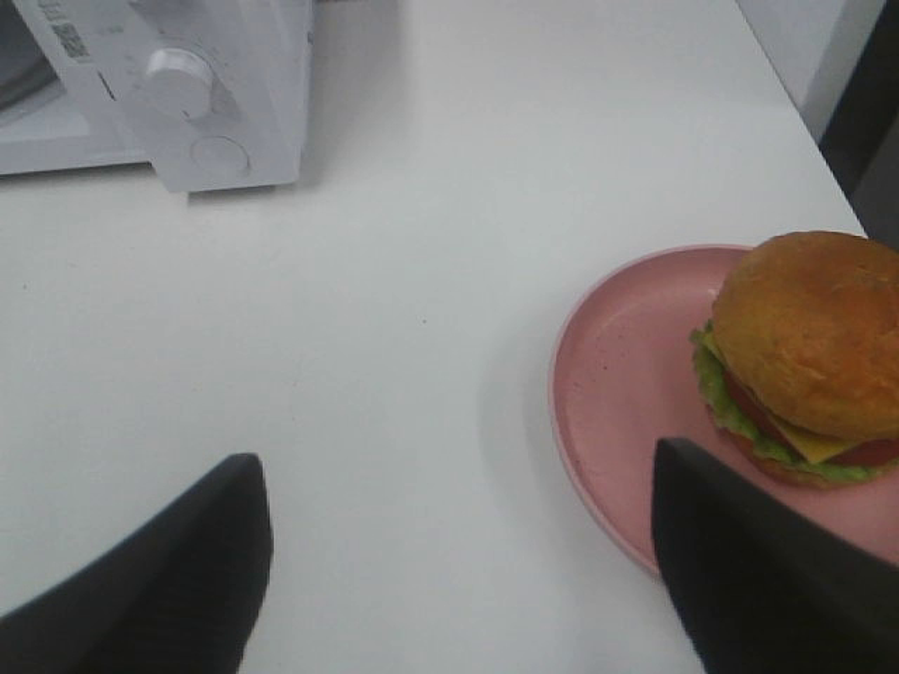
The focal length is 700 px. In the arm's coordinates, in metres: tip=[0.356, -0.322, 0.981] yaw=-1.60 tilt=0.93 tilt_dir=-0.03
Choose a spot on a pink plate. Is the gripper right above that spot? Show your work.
Pink plate: at (618, 407)
Going straight down, the gripper lands at: (438, 663)
Offset right in the picture ≈ 0.098 m
Offset up in the picture ≈ 0.123 m
Picture right, in the arm's axes = (cos(yaw), sin(yaw)) = (cos(-1.60), sin(-1.60)) = (-0.029, -1.000)
Picture up, in the arm's axes = (-sin(yaw), cos(yaw)) = (1.000, -0.029)
Move = offset right · picture right + offset up · picture up = 0.098 · (-0.029, -1.000) + 0.123 · (1.000, -0.029) = (0.120, -0.102) m
Goal = tip + move = (0.356, -0.322) + (0.120, -0.102) = (0.476, -0.424) m
Distance to move = √(0.120² + (-0.102)²) = 0.157 m
Lined up (within 0.02 m)? 0.157 ≥ 0.02, so no
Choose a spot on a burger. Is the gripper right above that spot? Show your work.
Burger: at (808, 358)
Going straight down, the gripper lands at: (438, 663)
Offset right in the picture ≈ 0.156 m
Offset up in the picture ≈ 0.106 m
Picture right, in the arm's axes = (cos(yaw), sin(yaw)) = (cos(-1.60), sin(-1.60)) = (-0.029, -1.000)
Picture up, in the arm's axes = (-sin(yaw), cos(yaw)) = (1.000, -0.029)
Move = offset right · picture right + offset up · picture up = 0.156 · (-0.029, -1.000) + 0.106 · (1.000, -0.029) = (0.101, -0.159) m
Goal = tip + move = (0.356, -0.322) + (0.101, -0.159) = (0.457, -0.481) m
Distance to move = √(0.101² + (-0.159)²) = 0.188 m
Lined up (within 0.02 m)? 0.188 ≥ 0.02, so no
